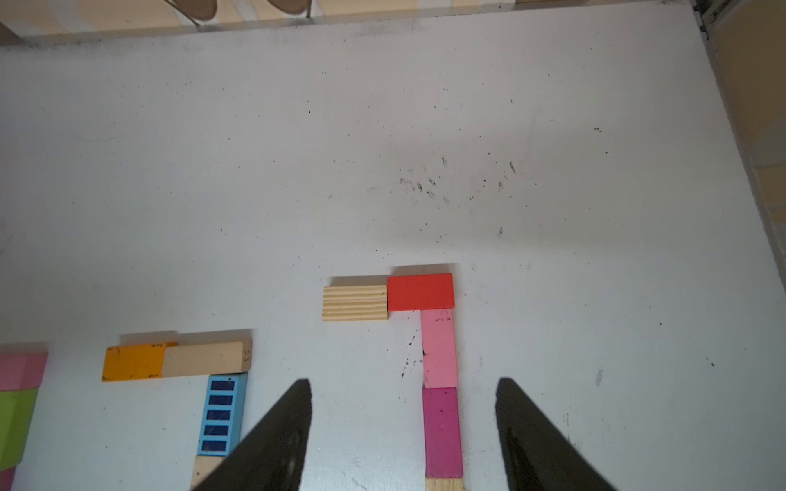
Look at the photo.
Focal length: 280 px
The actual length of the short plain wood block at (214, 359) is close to 0.08m.
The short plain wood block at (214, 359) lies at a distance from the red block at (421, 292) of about 0.20m.
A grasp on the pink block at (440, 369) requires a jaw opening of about 0.03m.
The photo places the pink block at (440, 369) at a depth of 0.24m.
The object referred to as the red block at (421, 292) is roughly 0.06m long.
